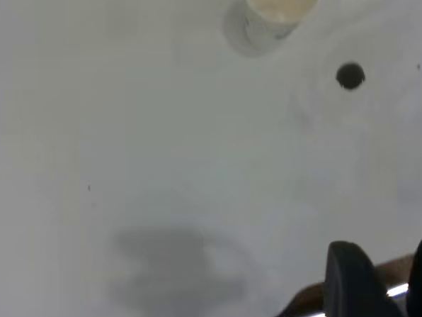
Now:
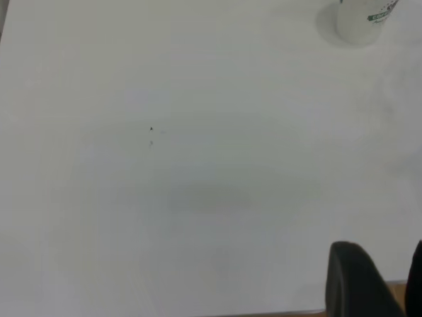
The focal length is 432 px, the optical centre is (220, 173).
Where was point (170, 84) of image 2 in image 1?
[91, 136]
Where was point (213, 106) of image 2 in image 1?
[140, 153]
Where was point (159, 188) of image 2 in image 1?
[112, 251]
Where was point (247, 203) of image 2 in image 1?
[194, 246]
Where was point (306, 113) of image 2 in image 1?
[229, 141]
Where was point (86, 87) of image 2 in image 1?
[5, 159]
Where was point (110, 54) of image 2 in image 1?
[17, 114]
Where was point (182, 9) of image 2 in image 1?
[76, 40]
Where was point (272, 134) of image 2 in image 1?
[202, 170]
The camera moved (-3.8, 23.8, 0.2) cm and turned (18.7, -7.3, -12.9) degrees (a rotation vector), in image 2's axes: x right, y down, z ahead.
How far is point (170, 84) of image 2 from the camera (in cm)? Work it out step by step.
Same point in image 1: (91, 136)
Lens distortion: small
Without the rotation = (91, 136) rotated by (-18.7, 7.3, 12.9) degrees = (143, 255)
Parallax in y = 255 - 84 = 171 px
Pixels from centre = 255 - 173 = 82 px
Depth = (focal length × move down - pixels from centre × move ahead) / parallax = (432 × 23.8 - 82 × 0.2) / 171 = (10281.6 - 16.4) / 171 = 10265.2 / 171 = 60.0 cm
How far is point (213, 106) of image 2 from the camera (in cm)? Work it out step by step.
Same point in image 1: (140, 153)
Lens distortion: small
Without the rotation = (140, 153) rotated by (-18.7, 7.3, 12.9) degrees = (185, 284)
Parallax in y = 284 - 106 = 178 px
Pixels from centre = 284 - 173 = 111 px
Depth = (focal length × move down - pixels from centre × move ahead) / parallax = (432 × 23.8 - 111 × 0.2) / 178 = (10281.6 - 22.2) / 178 = 10259.4 / 178 = 57.6 cm
